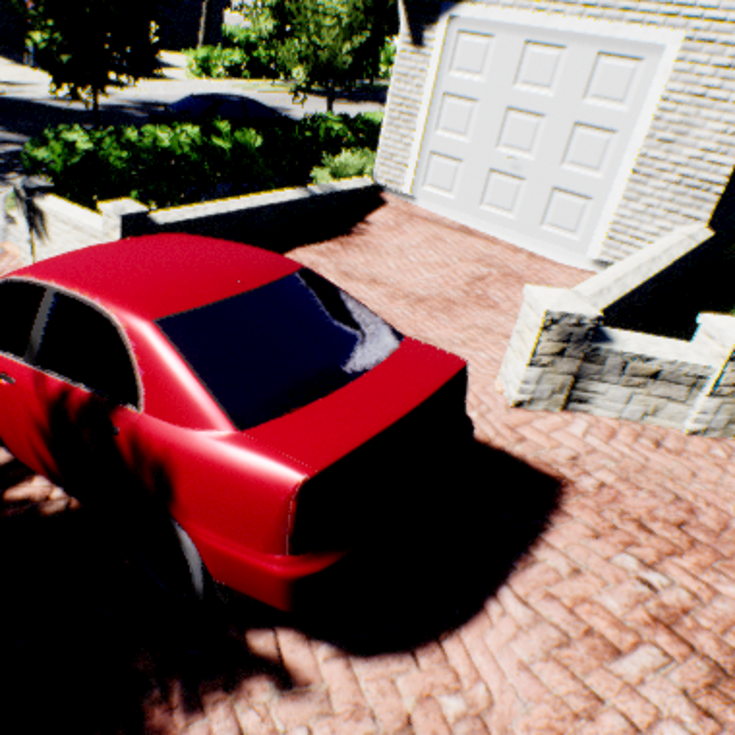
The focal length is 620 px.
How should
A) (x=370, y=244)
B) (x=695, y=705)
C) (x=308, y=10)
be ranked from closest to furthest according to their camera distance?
(x=695, y=705) → (x=370, y=244) → (x=308, y=10)

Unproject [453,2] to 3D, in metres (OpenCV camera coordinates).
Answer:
(1.26, -5.58, 9.54)

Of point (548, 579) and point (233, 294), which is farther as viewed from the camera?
point (548, 579)

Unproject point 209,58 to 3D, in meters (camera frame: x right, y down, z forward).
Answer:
(-7.84, -15.26, 29.30)

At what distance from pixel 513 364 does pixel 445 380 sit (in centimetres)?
193

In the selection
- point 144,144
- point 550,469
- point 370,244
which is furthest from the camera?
point 144,144

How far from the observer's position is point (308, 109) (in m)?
26.4

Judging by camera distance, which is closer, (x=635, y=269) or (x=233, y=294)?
(x=233, y=294)

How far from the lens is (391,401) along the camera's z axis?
3179 millimetres

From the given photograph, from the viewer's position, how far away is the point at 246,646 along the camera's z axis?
10.4 ft

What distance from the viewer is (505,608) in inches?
137

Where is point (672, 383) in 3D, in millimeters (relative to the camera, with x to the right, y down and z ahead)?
(2311, 115, 5169)

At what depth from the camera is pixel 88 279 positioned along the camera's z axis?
11.4 ft

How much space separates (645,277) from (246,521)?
539 centimetres

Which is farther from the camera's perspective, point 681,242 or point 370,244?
point 370,244

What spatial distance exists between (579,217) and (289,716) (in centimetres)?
844

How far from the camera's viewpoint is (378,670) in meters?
3.13

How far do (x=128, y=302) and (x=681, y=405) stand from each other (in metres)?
4.30

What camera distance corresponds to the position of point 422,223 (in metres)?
10.7

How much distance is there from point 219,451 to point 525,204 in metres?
8.34

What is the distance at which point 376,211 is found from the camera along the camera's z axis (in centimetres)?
1088

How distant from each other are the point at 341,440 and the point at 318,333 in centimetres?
83

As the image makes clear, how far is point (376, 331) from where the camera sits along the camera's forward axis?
378cm
